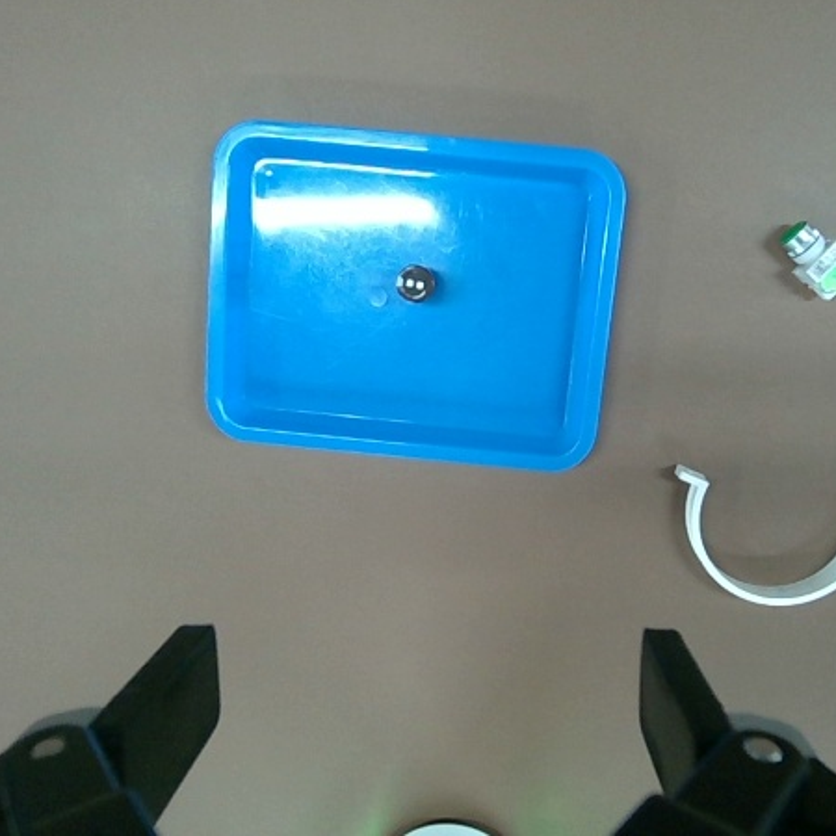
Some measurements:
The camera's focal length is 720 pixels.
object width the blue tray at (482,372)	0.328 m.
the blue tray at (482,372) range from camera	0.626 m.
